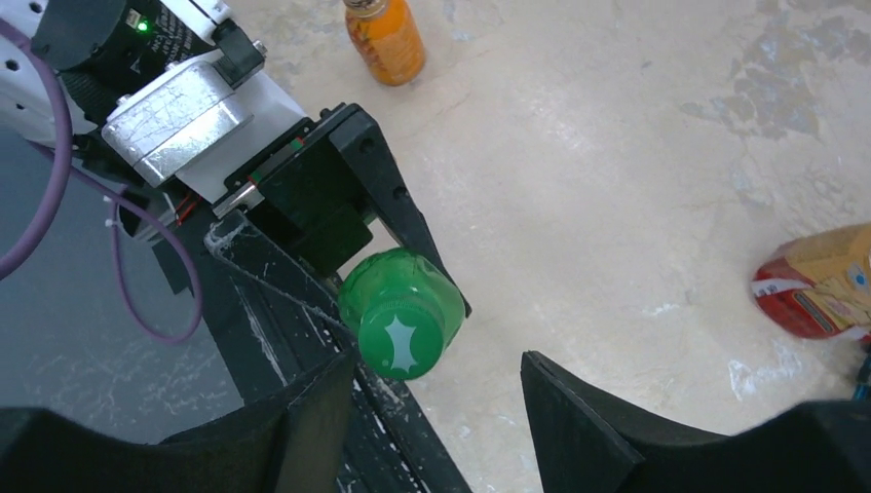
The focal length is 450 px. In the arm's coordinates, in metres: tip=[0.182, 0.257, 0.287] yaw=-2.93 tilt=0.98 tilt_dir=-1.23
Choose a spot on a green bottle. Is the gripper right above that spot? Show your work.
Green bottle: pixel (401, 300)
Going straight down, the gripper lands at: (438, 361)
Gap right in the image ≈ -0.012 m
Gap up in the image ≈ 0.020 m
Image right, in the arm's axes = (cos(yaw), sin(yaw)) = (cos(-2.93), sin(-2.93)) = (-0.978, -0.210)
Image up, in the arm's axes = (-sin(yaw), cos(yaw)) = (0.210, -0.978)
Move = gap right × image right + gap up × image up = -0.012 × (-0.978, -0.210) + 0.020 × (0.210, -0.978) = (0.016, -0.017) m
Goal = tip + move = (0.182, 0.257) + (0.016, -0.017) = (0.198, 0.240) m
Length of the move = √(0.016² + (-0.017)²) = 0.023 m
Lined up (within 0.02 m)? 0.023 ≥ 0.02, so no
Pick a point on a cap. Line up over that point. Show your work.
Cap: pixel (401, 334)
Going straight down, the gripper lands at: (438, 361)
Gap right in the image ≈ -0.011 m
Gap up in the image ≈ 0.009 m
Image right, in the arm's axes = (cos(yaw), sin(yaw)) = (cos(-2.93), sin(-2.93)) = (-0.978, -0.210)
Image up, in the arm's axes = (-sin(yaw), cos(yaw)) = (0.210, -0.978)
Move = gap right × image right + gap up × image up = -0.011 × (-0.978, -0.210) + 0.009 × (0.210, -0.978) = (0.013, -0.006) m
Goal = tip + move = (0.182, 0.257) + (0.013, -0.006) = (0.195, 0.251) m
Length of the move = √(0.013² + (-0.006)²) = 0.014 m
Lined up to begin with (within 0.02 m)? 0.014 < 0.02, so yes
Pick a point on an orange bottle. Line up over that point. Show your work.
Orange bottle: pixel (382, 30)
Going straight down, the gripper lands at: (438, 361)
Gap right in the image ≈ -0.085 m
Gap up in the image ≈ 0.289 m
Image right, in the arm's axes = (cos(yaw), sin(yaw)) = (cos(-2.93), sin(-2.93)) = (-0.978, -0.210)
Image up, in the arm's axes = (-sin(yaw), cos(yaw)) = (0.210, -0.978)
Move = gap right × image right + gap up × image up = -0.085 × (-0.978, -0.210) + 0.289 × (0.210, -0.978) = (0.144, -0.265) m
Goal = tip + move = (0.182, 0.257) + (0.144, -0.265) = (0.326, -0.008) m
Length of the move = √(0.144² + (-0.265)²) = 0.302 m
Lined up to begin with (within 0.02 m)? 0.302 ≥ 0.02, so no
